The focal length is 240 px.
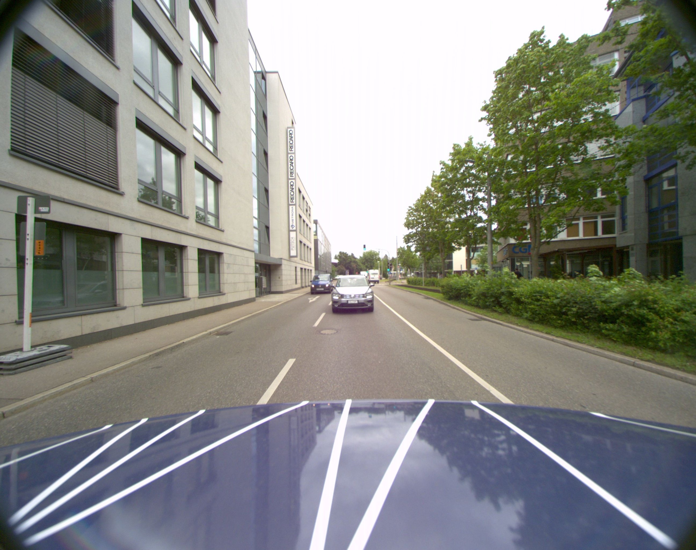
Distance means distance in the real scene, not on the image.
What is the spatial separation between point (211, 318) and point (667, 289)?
1656cm

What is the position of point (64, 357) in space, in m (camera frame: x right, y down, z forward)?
(-5.51, 1.53, 4.72)

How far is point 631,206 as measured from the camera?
14620 mm

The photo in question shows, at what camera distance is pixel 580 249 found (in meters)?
17.2

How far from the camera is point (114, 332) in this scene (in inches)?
250

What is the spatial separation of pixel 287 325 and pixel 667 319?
9104 millimetres

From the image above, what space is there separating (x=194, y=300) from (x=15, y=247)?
18.1ft

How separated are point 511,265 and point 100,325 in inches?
1109

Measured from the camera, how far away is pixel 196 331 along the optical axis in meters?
7.94

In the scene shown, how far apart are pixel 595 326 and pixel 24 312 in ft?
37.0

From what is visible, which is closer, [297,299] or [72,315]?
[72,315]

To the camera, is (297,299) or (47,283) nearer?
(47,283)

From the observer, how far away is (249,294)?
1507 cm

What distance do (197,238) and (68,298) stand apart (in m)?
4.88

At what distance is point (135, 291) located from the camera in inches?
276

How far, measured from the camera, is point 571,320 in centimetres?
578

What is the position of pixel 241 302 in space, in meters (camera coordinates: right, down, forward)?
(-6.13, 1.42, 13.87)

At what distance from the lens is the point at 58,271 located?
535cm

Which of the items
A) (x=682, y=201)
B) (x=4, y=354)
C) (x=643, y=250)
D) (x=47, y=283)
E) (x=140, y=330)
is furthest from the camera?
(x=643, y=250)

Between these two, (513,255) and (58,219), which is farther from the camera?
(513,255)

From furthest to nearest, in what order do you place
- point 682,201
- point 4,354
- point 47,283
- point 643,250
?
point 643,250, point 682,201, point 47,283, point 4,354

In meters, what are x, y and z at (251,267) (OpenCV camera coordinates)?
(-6.16, -0.61, 15.32)

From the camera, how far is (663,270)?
1541 centimetres
